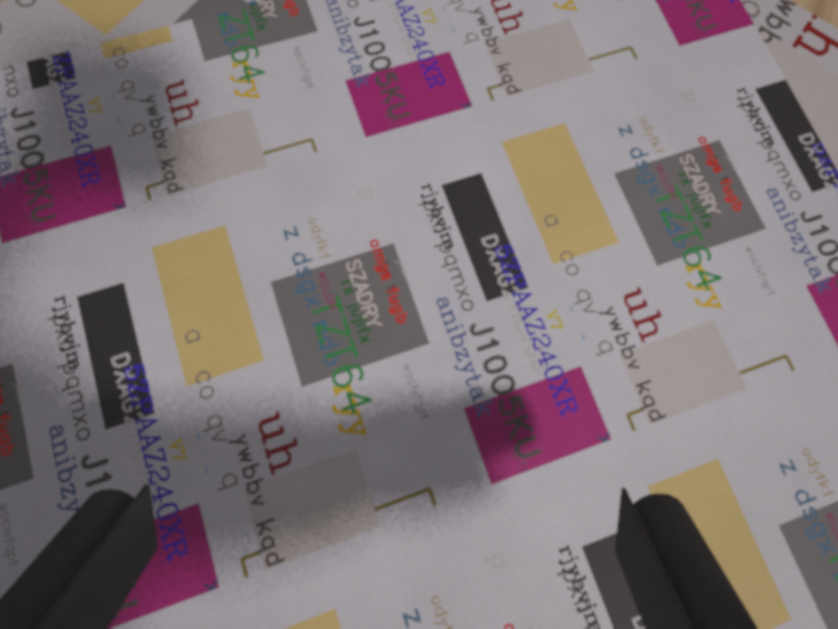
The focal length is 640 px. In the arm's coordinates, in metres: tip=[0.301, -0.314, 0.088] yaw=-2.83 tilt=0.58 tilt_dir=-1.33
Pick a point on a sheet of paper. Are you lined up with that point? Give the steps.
Sheet of paper: at (436, 304)
Going straight down, the gripper lands at: (390, 507)
Offset right in the image: about 0.010 m
Offset up in the image: about 0.050 m
Image right, in the arm's axes = (cos(yaw), sin(yaw)) = (cos(-2.83), sin(-2.83)) = (-0.952, -0.307)
Image up, in the arm's axes = (-sin(yaw), cos(yaw)) = (0.307, -0.952)
Move = offset right * image right + offset up * image up = 0.010 * (-0.952, -0.307) + 0.050 * (0.307, -0.952) = (0.006, -0.051) m
New position = tip + move = (0.301, -0.314) + (0.006, -0.051) = (0.307, -0.365) m
Length of the move = sqrt(0.006^2 + (-0.051)^2) = 0.051 m
Lined up (within 0.02 m)? 0.051 >= 0.02, so no
